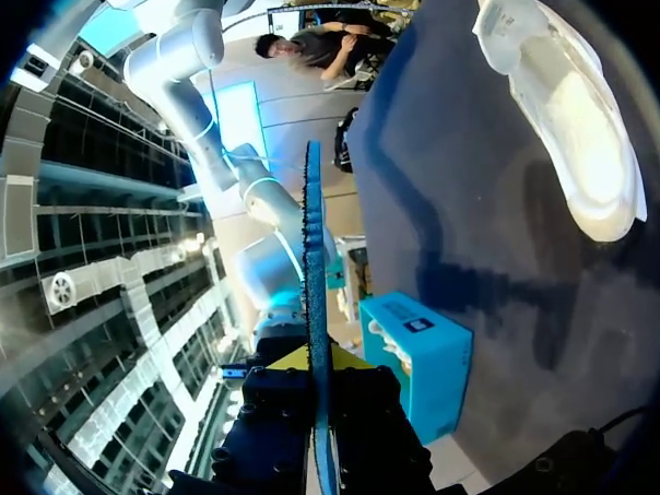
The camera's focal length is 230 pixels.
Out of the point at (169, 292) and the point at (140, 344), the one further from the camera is the point at (169, 292).
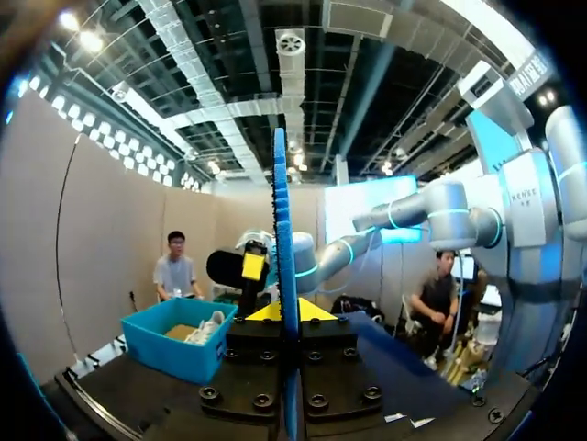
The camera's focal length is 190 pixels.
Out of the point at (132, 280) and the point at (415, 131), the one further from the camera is the point at (415, 131).
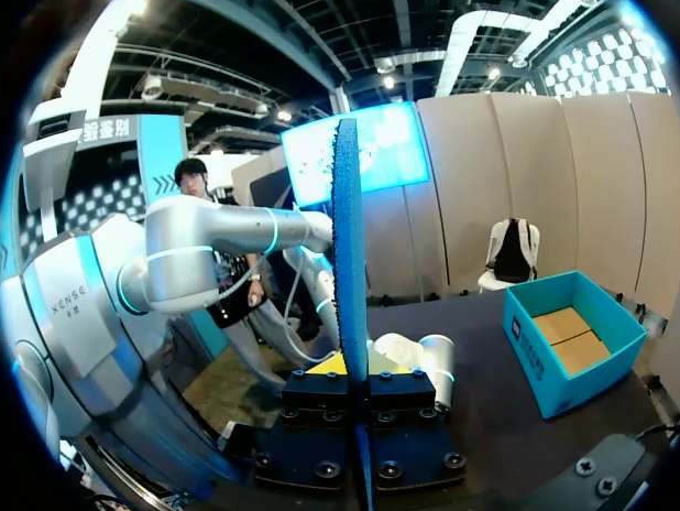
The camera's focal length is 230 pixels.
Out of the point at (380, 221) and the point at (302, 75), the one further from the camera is the point at (302, 75).
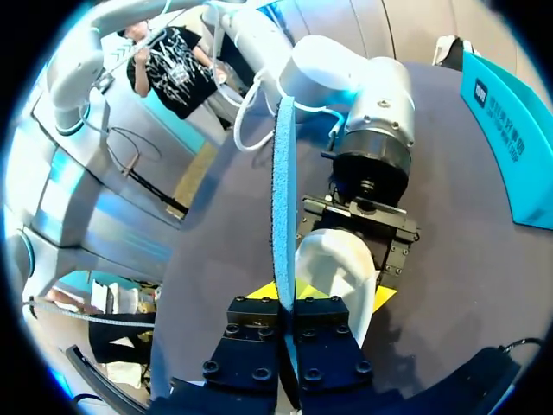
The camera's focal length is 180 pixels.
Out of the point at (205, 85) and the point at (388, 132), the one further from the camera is the point at (205, 85).
